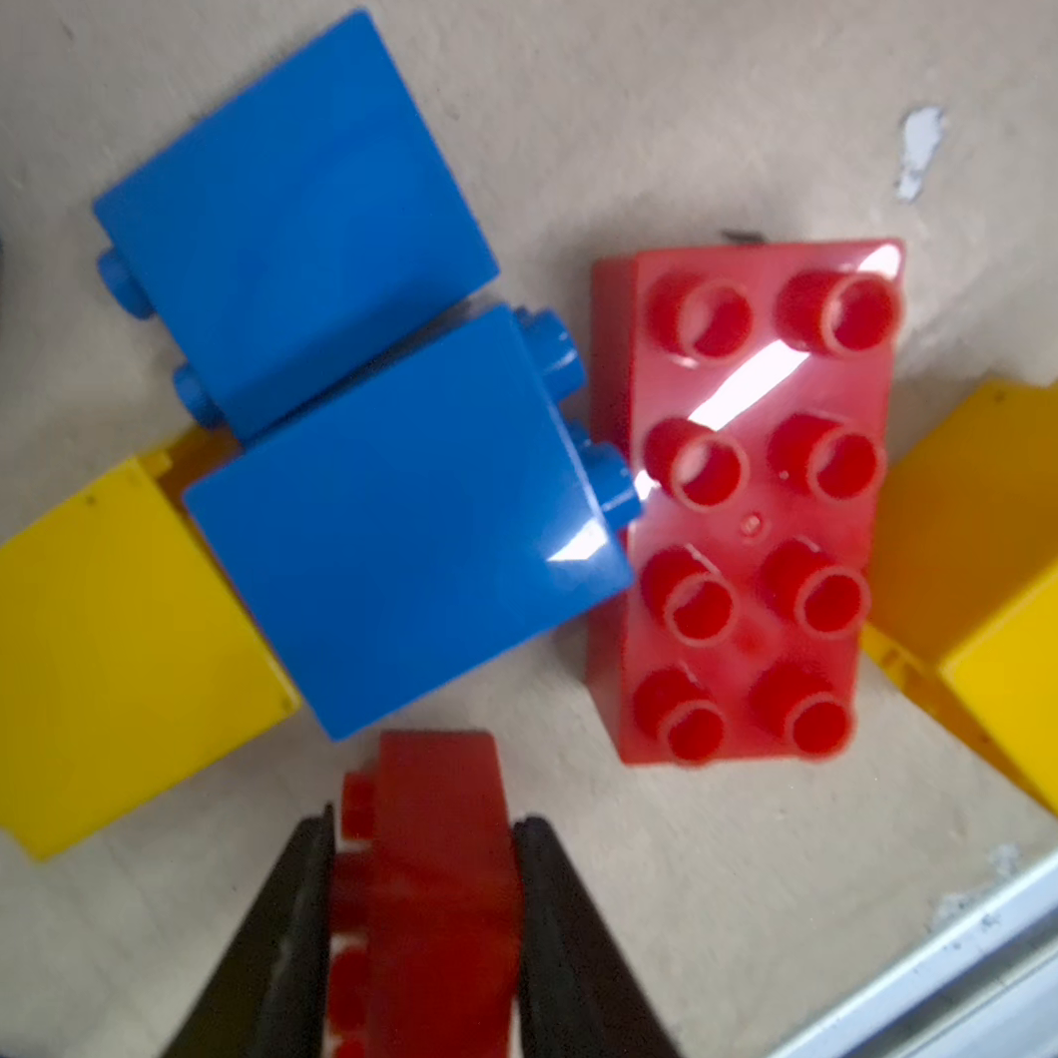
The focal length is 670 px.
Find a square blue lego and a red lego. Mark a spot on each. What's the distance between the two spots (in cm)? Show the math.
Square blue lego: at (297, 239), depth ≈ 8.0 cm
Red lego: at (744, 338), depth ≈ 7.5 cm
Gap in the image plane ≈ 5.2 cm
Depth gap = 8.0 − 7.5 = 0.5 cm
Total distance = √(gap in the image plane² + depth gap²) = √(5.2² + 0.5²) = 5.2 cm
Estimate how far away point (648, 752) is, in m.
0.09
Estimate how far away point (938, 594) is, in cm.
8.1
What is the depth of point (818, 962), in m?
0.12
